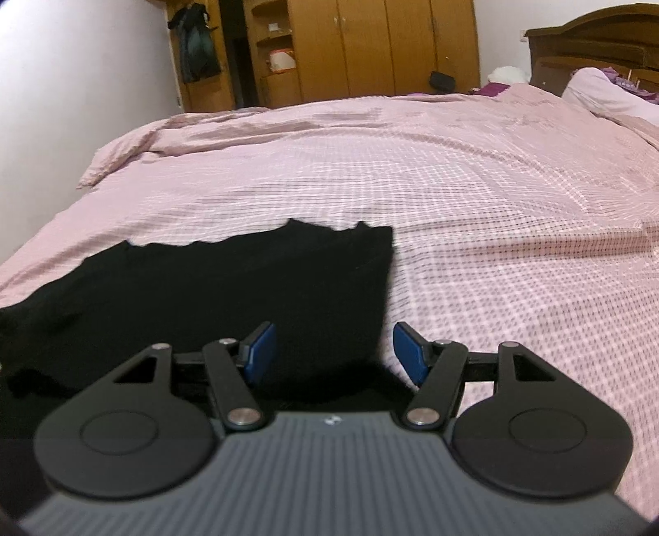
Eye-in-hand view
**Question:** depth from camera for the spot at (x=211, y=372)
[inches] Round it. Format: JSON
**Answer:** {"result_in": 3}

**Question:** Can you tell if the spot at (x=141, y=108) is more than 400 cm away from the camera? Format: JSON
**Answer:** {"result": false}

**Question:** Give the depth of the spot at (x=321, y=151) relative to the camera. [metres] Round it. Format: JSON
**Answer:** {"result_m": 0.59}

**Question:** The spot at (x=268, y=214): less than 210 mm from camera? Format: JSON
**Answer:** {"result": false}

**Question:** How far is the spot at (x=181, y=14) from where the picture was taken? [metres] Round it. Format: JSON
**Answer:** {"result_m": 2.11}

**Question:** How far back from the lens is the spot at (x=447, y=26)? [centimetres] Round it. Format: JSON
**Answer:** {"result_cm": 198}

